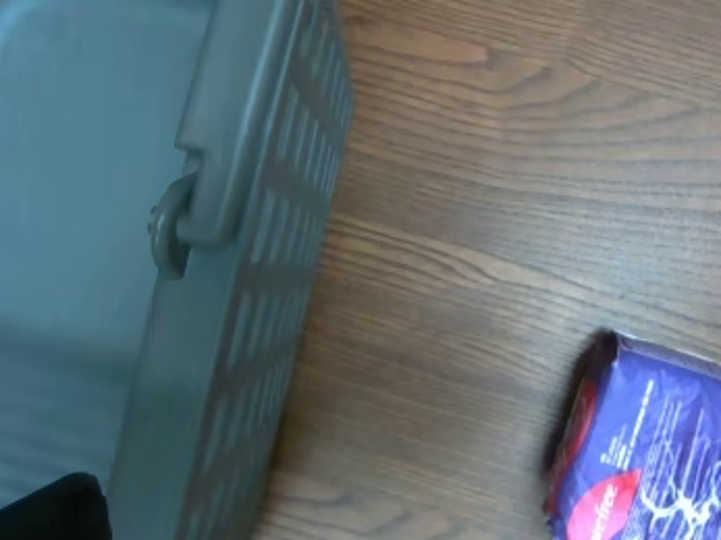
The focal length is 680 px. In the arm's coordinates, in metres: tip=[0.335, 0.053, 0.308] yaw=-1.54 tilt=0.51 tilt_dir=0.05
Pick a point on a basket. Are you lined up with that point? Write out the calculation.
Basket: at (38, 333)
Going straight down, the gripper lands at: (453, 356)
Gap right in the image: about -0.257 m
Gap up in the image: about 0.011 m
Image right, in the arm's axes = (cos(yaw), sin(yaw)) = (cos(-1.54), sin(-1.54)) = (0.031, -1.000)
Image up, in the arm's axes = (-sin(yaw), cos(yaw)) = (1.000, 0.031)
Move = gap right * image right + gap up * image up = -0.257 * (0.031, -1.000) + 0.011 * (1.000, 0.031) = (0.003, 0.257) m
New position = tip + move = (0.335, 0.053) + (0.003, 0.257) = (0.338, 0.310) m
Distance to move = sqrt(0.003^2 + 0.257^2) = 0.257 m
Lined up (within 0.02 m)? 0.257 >= 0.02, so no
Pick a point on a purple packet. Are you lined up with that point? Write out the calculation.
Purple packet: at (688, 441)
Going straight down, the gripper lands at: (453, 356)
Gap right in the image: about 0.122 m
Gap up in the image: about -0.039 m
Image right, in the arm's axes = (cos(yaw), sin(yaw)) = (cos(-1.54), sin(-1.54)) = (0.031, -1.000)
Image up, in the arm's axes = (-sin(yaw), cos(yaw)) = (1.000, 0.031)
Move = gap right * image right + gap up * image up = 0.122 * (0.031, -1.000) + (-0.039) * (1.000, 0.031) = (-0.035, -0.123) m
New position = tip + move = (0.335, 0.053) + (-0.035, -0.123) = (0.300, -0.070) m
Distance to move = sqrt((-0.035)^2 + (-0.123)^2) = 0.128 m
Lined up (within 0.02 m)? 0.128 >= 0.02, so no
